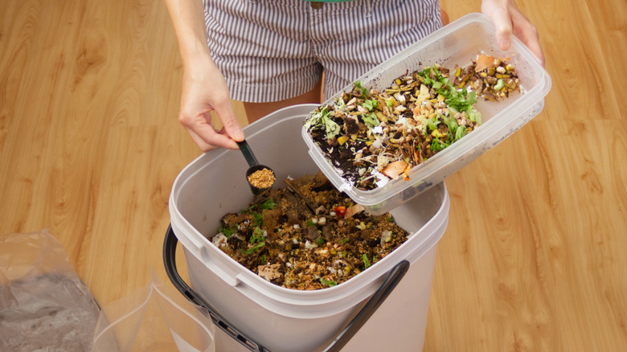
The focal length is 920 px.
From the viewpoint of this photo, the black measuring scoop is 114.6 centimeters away.
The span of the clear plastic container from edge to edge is 16.0 centimeters.
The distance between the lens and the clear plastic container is 116.8 centimeters.
